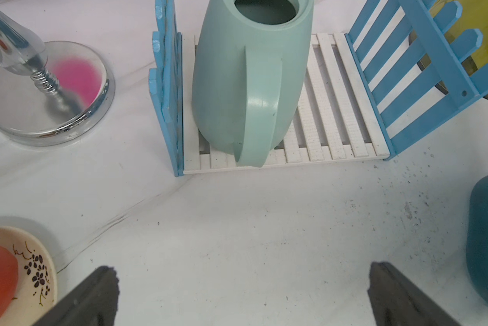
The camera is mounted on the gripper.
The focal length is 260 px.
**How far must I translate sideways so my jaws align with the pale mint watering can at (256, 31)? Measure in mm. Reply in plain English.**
Roughly 20 millimeters right.

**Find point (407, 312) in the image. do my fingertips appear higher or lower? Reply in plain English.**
The fingertips are higher in the image.

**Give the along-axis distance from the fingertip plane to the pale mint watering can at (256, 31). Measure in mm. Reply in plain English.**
Estimated 140 millimeters.

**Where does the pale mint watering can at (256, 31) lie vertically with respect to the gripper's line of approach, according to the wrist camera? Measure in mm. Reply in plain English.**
58 millimeters up in the wrist view.

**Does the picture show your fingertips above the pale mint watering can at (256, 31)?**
No.

